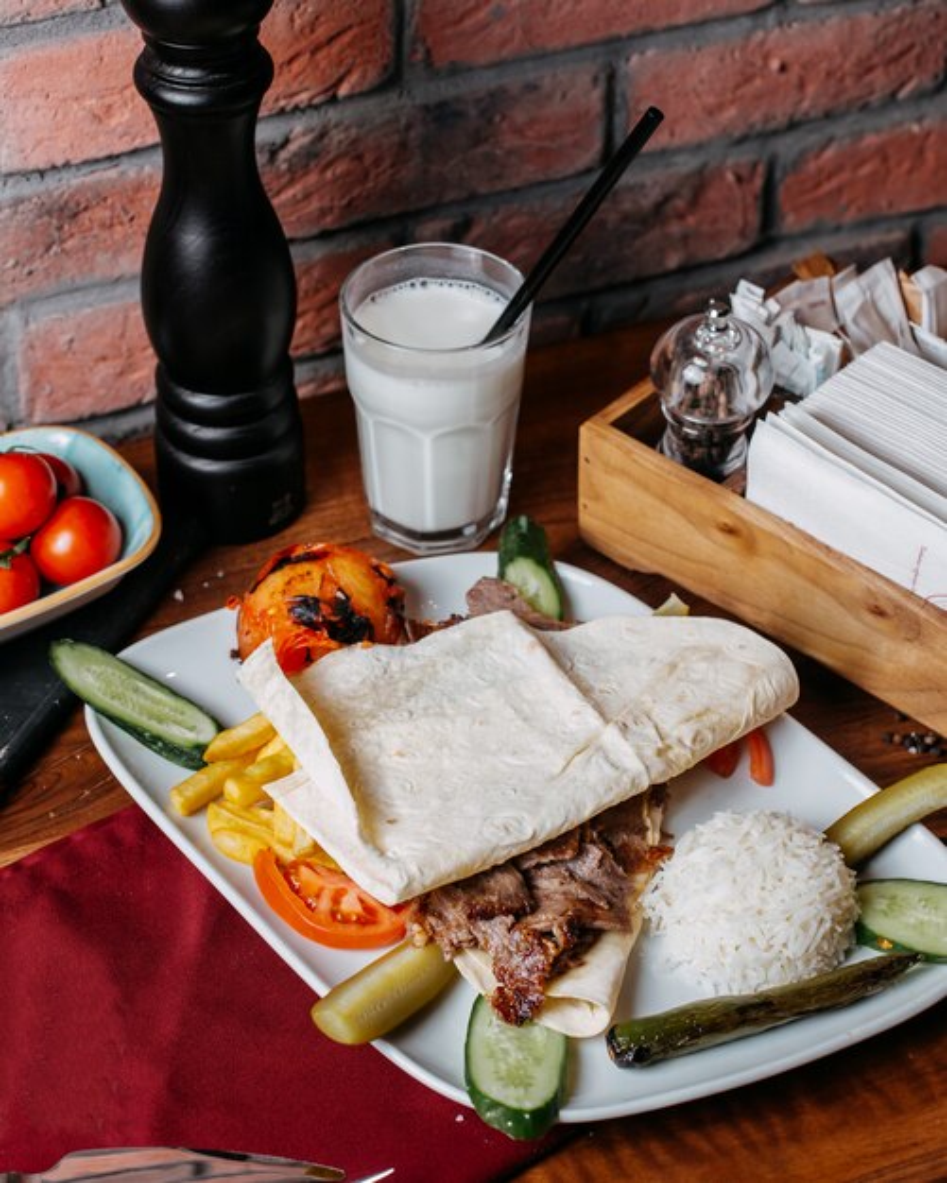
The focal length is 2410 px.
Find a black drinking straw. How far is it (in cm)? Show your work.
Position in the image: (577, 222)
Endpoints: (486, 342), (658, 110)
Apparent size = √((658 - 486)² + (342 - 110)²) = 289 px
Physical size ≈ 12.4 cm
Distance = focal length · physical size / apparent size = 2410 · 12.4 / 289 = 103.4 cm
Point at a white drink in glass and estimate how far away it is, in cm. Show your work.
Position in the image: (433, 392)
Endpoints: (426, 244), (441, 550)
Apparent size = √((441 - 426)² + (550 - 244)²) = 306 px
Physical size ≈ 13.6 cm
Distance = focal length · physical size / apparent size = 2410 · 13.6 / 306 = 107.1 cm
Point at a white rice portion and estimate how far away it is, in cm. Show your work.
Position in the image: (753, 904)
Endpoints: (645, 915), (853, 892)
Apparent size = √((853 - 645)² + (915 - 892)²) = 209 px
Physical size ≈ 7.7 cm
Distance = focal length · physical size / apparent size = 2410 · 7.7 / 209 = 88.8 cm
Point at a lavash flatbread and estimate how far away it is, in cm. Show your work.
Position in the image: (501, 734)
Endpoints: (271, 787), (792, 669)
Apparent size = √((792 - 271)² + (787 - 669)²) = 534 px
Physical size ≈ 20.6 cm
Distance = focal length · physical size / apparent size = 2410 · 20.6 / 534 = 93.0 cm
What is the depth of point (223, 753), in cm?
95.9
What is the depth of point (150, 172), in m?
1.092
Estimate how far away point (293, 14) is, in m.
1.074
